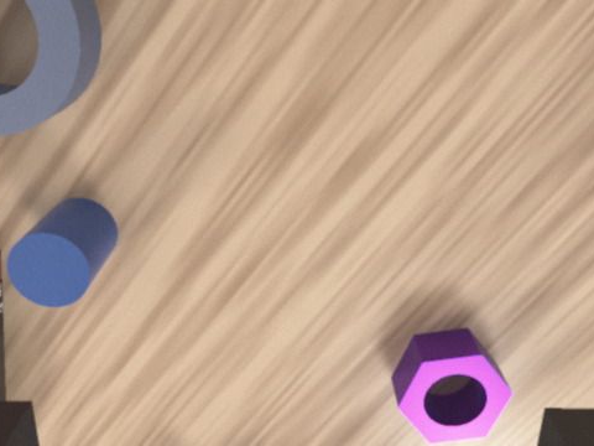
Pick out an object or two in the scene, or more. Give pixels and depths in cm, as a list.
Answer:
- nut (459, 405): 21.4 cm
- cap (62, 253): 16.9 cm

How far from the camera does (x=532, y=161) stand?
190 mm

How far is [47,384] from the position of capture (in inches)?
8.63

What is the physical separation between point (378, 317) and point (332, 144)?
0.062 meters

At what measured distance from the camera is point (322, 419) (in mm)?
225

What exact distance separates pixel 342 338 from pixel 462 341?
0.130ft

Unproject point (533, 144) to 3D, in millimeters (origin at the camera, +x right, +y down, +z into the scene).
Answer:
(71, -24, 188)

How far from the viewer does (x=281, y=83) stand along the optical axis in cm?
18.1

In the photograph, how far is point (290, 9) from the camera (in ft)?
0.570

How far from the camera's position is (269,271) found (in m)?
0.203

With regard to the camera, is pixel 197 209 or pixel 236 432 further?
pixel 236 432

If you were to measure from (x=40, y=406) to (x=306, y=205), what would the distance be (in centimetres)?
12.1

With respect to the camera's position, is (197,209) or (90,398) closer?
(197,209)

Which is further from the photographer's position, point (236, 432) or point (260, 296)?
point (236, 432)

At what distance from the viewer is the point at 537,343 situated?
0.214m

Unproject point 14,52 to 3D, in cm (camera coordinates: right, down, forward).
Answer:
(-8.0, -4.8, 17.8)

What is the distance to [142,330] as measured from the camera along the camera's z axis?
0.211 metres

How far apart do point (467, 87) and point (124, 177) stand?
0.106m
